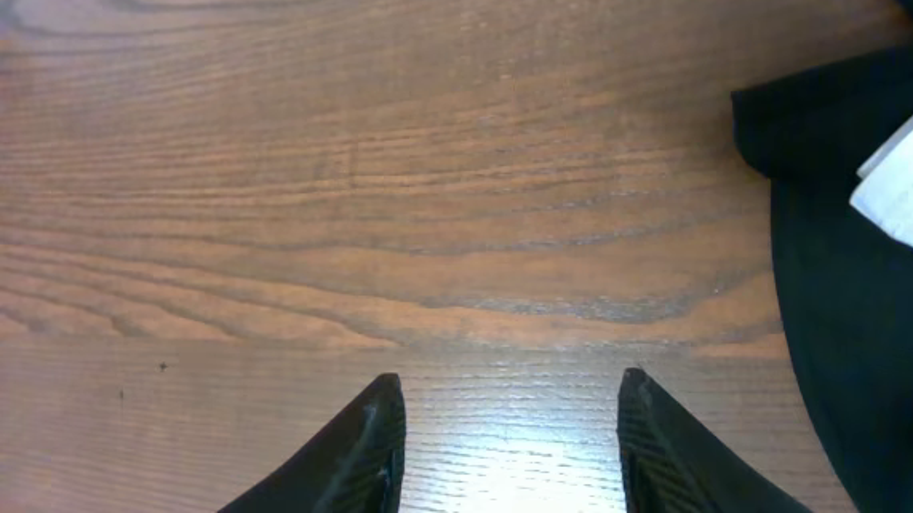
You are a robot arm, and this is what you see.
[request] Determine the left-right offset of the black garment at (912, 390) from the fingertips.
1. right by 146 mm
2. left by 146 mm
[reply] 1
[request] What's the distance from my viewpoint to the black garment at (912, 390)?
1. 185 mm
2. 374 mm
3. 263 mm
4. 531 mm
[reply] 1
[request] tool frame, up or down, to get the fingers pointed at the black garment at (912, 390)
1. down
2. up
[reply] 1
